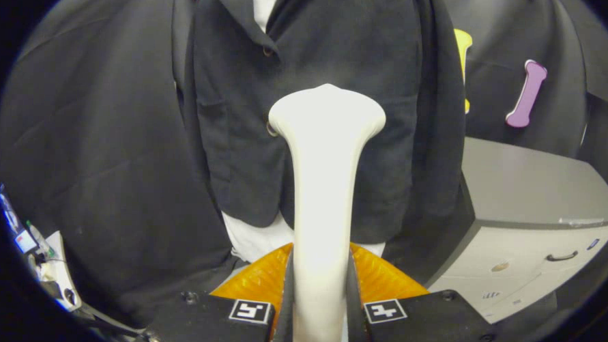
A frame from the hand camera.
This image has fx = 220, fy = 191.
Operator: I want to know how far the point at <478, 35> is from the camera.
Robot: 37.1cm
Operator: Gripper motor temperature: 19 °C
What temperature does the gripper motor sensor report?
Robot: The gripper motor sensor reports 19 °C.
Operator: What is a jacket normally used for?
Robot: Wearing for warmth or style
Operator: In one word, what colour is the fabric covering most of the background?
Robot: Black
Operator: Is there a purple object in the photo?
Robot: Yes, there is.
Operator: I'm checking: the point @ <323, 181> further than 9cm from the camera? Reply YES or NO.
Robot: YES
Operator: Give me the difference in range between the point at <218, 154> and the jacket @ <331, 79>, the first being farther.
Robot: 11.3cm
